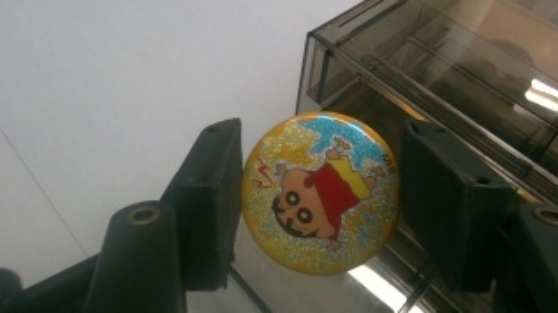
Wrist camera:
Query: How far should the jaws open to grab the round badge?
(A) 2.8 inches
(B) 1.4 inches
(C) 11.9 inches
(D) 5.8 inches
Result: B
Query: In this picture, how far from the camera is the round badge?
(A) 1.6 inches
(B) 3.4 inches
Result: B
